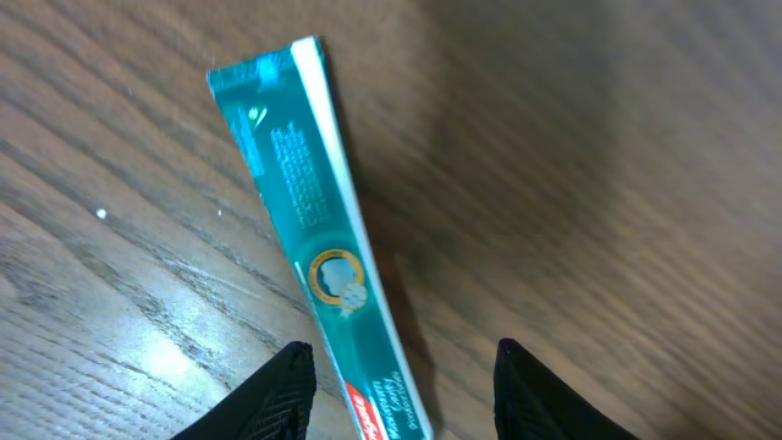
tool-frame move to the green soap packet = left 1.4 inches, then up 2.2 inches, then forward 1.8 inches
